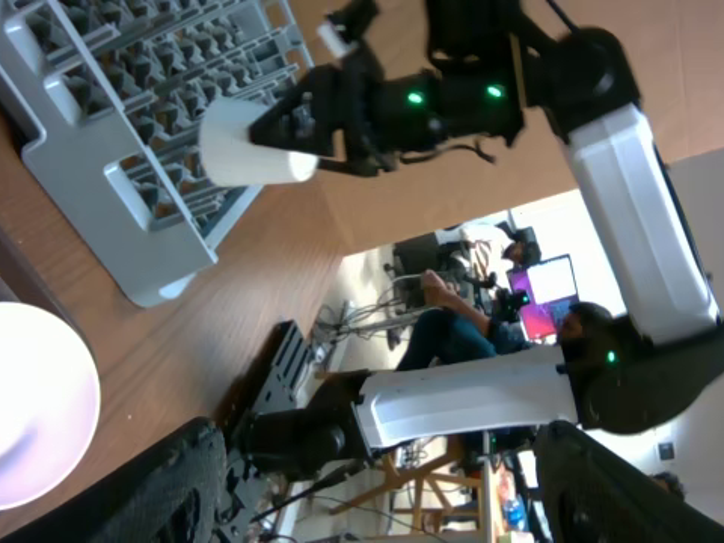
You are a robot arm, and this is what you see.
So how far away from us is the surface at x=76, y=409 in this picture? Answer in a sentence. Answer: The camera is 344 mm from the surface at x=76, y=409.
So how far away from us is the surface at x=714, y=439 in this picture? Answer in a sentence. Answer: The camera is 3946 mm from the surface at x=714, y=439.
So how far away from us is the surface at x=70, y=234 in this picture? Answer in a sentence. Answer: The camera is 418 mm from the surface at x=70, y=234.
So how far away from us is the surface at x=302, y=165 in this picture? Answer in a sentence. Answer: The camera is 415 mm from the surface at x=302, y=165.
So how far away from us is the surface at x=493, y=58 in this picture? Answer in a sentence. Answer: The camera is 345 mm from the surface at x=493, y=58.
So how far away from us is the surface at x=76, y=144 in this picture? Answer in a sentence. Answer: The camera is 383 mm from the surface at x=76, y=144.
